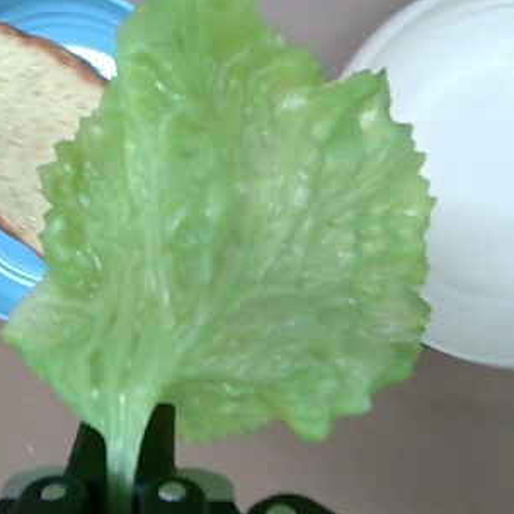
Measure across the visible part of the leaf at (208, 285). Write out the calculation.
Real size ≈ 9.3 cm
Edges: (106, 439), (347, 79)
Apparent size = √((347 − 106)² + (439 − 79)²) = 433 px
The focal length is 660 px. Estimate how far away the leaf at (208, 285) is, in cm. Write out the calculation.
Distance = focal length × real size ÷ apparent size = 660 × 9.3 ÷ 433 = 14.2 cm
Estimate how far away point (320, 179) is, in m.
0.14
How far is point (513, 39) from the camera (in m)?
0.33
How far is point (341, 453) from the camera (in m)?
0.39
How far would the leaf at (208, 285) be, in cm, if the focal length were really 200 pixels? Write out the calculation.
Distance = focal length × real size ÷ apparent size = 200 × 9.3 ÷ 433 = 4.3 cm
